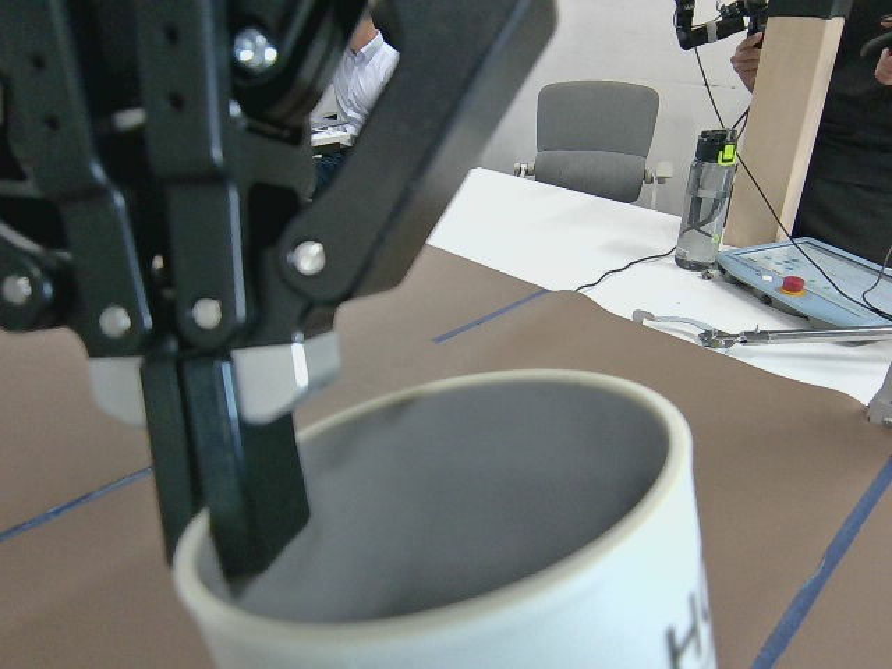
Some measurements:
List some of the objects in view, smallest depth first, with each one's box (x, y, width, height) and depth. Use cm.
1. metal clamp: [633, 309, 259, 41]; 88.1 cm
2. clear water bottle: [675, 128, 62, 142]; 104.1 cm
3. wooden post: [723, 15, 122, 232]; 105.1 cm
4. gray office chair: [514, 81, 158, 121]; 237.6 cm

